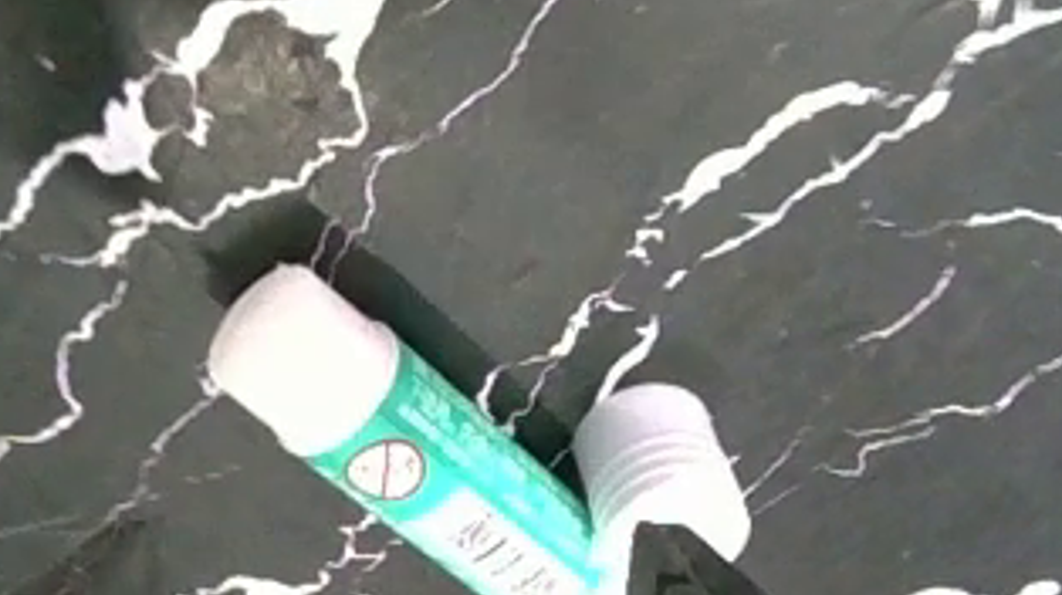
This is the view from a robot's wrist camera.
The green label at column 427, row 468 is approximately 2 centimetres in width.
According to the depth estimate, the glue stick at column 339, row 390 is 17 centimetres from the camera.
